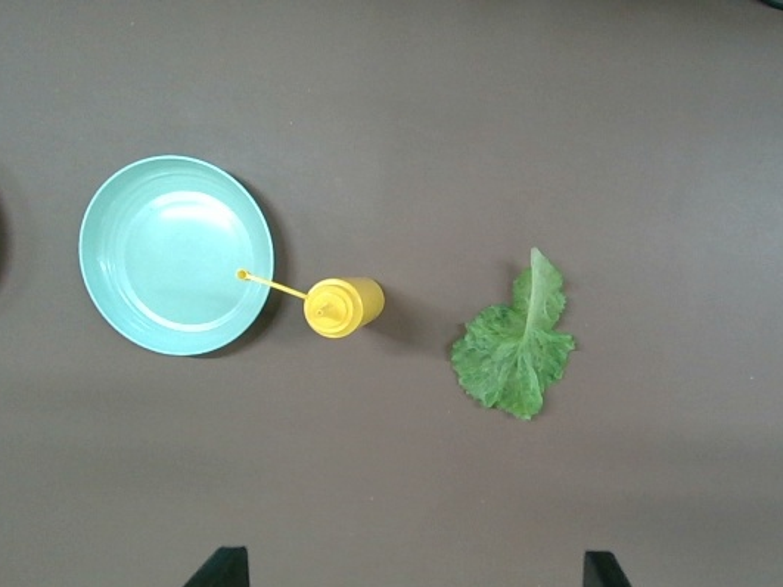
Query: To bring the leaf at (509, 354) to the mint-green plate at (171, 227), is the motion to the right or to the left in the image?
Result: left
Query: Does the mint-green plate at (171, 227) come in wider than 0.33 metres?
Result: no
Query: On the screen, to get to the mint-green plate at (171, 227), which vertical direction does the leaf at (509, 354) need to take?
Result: up
